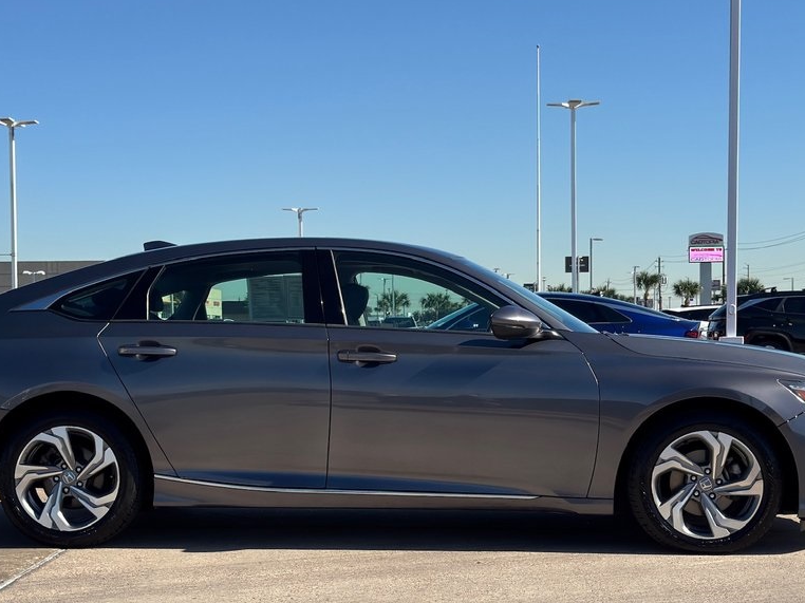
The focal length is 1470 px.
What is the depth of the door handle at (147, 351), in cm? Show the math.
Edges: (117, 351), (177, 351)
Physical size ≈ 26.5 cm
Size in pixels = 177 - 117 = 60 px
Distance from the camera = focal length * physical size / size in pixels = 1470 * 26.5 / 60 = 649.2 cm
